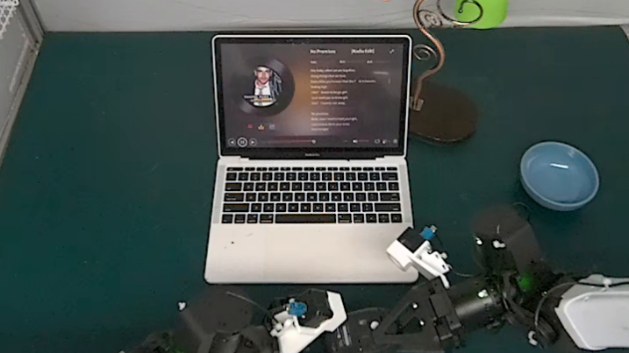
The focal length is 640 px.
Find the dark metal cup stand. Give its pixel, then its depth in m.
(441, 114), 1.073 m
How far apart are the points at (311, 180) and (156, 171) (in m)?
0.252
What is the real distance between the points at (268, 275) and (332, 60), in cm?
33.1
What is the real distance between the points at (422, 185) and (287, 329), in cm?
41.2
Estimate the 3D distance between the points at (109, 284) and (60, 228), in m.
0.127
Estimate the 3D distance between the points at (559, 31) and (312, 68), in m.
0.554
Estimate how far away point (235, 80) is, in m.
1.005
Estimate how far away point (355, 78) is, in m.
1.002
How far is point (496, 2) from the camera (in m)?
0.991
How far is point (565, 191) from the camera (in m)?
0.998
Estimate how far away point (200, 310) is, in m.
0.644
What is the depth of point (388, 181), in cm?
101.7
